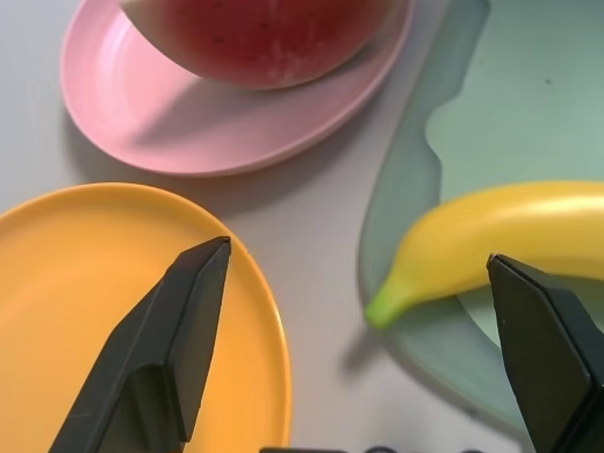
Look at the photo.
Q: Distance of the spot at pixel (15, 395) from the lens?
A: 8.4 inches.
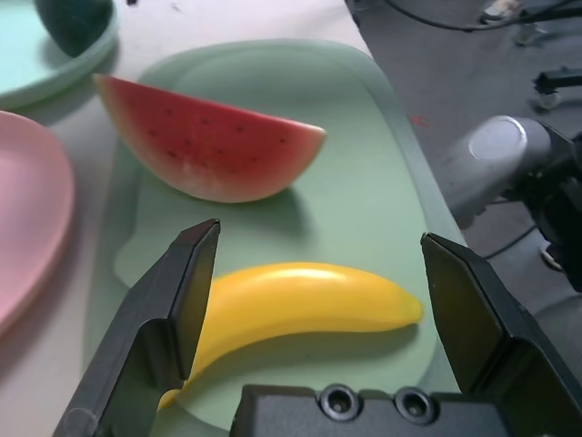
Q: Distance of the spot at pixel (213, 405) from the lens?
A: 6.8 inches.
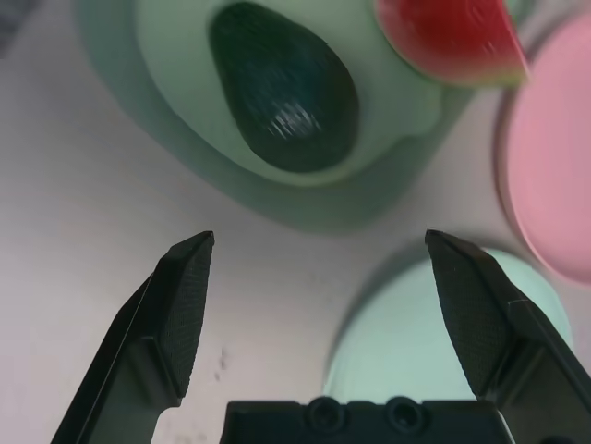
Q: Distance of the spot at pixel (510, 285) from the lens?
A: 3.5 inches.
